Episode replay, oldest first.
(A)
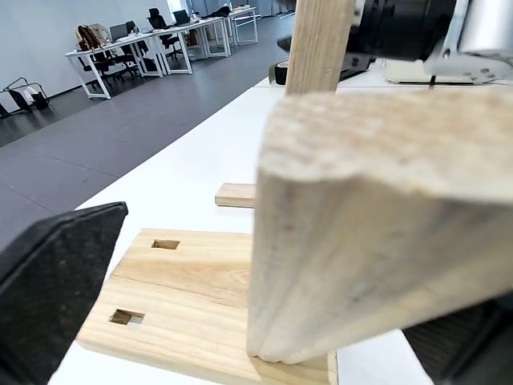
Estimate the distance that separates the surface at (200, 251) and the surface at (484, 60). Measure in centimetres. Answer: 32.2 cm
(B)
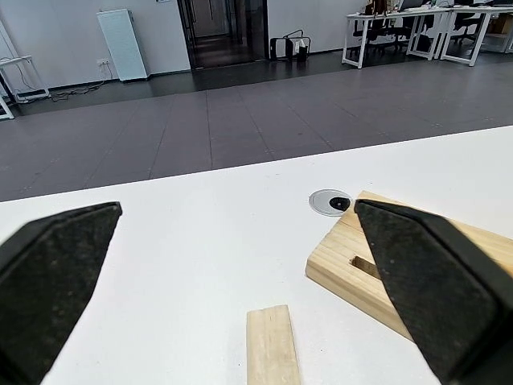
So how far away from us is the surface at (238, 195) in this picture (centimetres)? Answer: 40.2 cm
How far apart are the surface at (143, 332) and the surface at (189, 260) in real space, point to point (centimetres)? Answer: 9.0 cm
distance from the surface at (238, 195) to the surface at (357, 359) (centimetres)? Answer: 27.2 cm
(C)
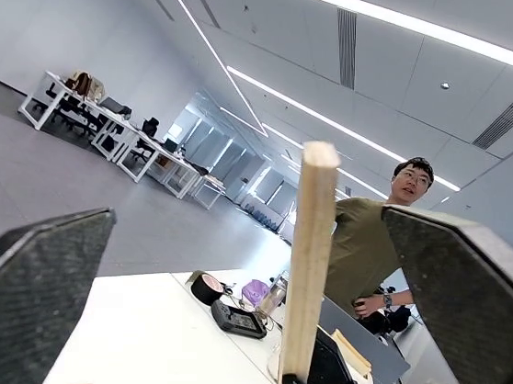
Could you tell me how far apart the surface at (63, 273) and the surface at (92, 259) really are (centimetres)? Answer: 1.6 cm
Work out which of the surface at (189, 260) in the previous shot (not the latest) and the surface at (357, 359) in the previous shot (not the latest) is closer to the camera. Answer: The surface at (357, 359) in the previous shot (not the latest)
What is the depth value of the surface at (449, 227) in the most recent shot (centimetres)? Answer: 6.1 cm
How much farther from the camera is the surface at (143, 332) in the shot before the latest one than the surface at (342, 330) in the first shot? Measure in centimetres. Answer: 16.1 cm
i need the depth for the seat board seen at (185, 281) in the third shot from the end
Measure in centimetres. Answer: 26.3 cm
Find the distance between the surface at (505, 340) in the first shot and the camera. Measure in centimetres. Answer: 3.9 cm
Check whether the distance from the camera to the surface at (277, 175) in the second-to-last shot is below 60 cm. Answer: Yep
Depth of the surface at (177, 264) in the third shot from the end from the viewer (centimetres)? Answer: 28.1 cm
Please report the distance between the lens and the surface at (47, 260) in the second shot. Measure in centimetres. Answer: 6.1 cm
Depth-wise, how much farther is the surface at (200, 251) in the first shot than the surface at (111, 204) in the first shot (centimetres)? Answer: 20.8 cm
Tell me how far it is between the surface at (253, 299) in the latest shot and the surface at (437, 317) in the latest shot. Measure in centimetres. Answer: 102.7 cm
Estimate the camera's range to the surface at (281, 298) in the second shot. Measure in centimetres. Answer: 23.8 cm
